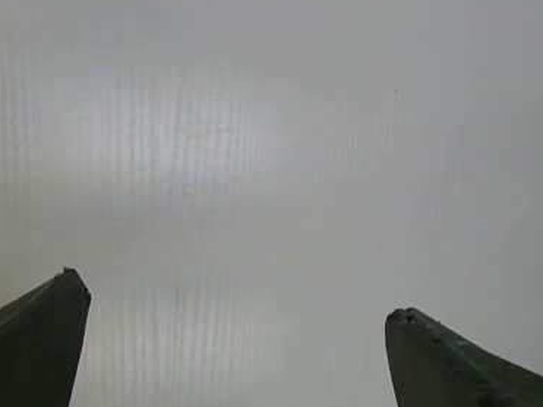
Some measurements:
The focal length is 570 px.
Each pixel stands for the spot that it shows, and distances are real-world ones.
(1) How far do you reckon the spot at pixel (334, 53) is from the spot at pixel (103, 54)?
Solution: 131 millimetres.
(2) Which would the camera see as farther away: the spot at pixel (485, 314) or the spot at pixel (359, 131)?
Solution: The spot at pixel (485, 314).
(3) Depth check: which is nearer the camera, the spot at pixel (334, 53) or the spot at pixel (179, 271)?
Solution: The spot at pixel (179, 271).
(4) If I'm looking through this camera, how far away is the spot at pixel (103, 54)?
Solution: 250 millimetres.
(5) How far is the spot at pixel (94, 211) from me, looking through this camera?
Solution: 250 millimetres.
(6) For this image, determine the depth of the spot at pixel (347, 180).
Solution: 334 millimetres.
